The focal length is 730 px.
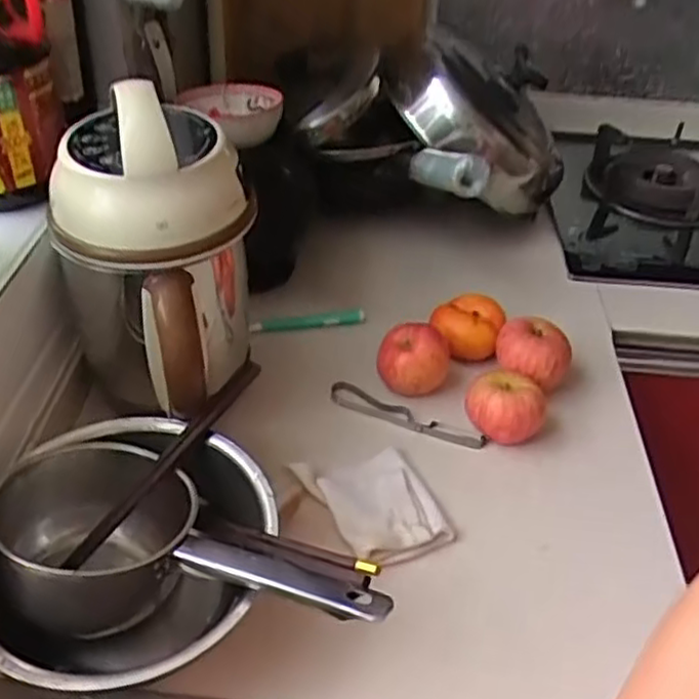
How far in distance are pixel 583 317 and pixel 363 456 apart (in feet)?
1.469

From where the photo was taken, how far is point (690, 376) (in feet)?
3.063

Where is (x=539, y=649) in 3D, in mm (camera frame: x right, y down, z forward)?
(143, 226, 552)

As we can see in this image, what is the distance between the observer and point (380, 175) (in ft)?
3.136

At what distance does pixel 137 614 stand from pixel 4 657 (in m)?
0.092

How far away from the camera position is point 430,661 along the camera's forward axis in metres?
0.535

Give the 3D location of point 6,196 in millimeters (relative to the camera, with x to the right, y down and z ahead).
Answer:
(-299, -134, 638)

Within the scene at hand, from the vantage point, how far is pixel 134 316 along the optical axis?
0.614 metres

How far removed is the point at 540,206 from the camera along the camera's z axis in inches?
42.51

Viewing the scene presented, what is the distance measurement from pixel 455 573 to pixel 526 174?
0.631m

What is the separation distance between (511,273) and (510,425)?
328 mm

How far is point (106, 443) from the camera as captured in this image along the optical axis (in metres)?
0.582

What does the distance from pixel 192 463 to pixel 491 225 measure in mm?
537

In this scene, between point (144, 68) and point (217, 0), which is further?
point (217, 0)

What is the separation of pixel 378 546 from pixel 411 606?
0.051 m

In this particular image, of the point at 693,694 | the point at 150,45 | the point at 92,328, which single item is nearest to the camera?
the point at 693,694

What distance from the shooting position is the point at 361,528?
0.601 meters

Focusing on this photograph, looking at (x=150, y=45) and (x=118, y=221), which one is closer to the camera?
(x=118, y=221)

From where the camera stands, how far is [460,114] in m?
0.981

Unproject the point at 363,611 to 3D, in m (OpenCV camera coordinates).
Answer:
(0.008, 0.160, 0.446)

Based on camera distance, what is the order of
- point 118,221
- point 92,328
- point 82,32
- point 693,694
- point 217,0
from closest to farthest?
point 693,694 → point 118,221 → point 92,328 → point 82,32 → point 217,0

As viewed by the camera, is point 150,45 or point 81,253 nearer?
point 81,253

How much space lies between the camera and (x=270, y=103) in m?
0.875
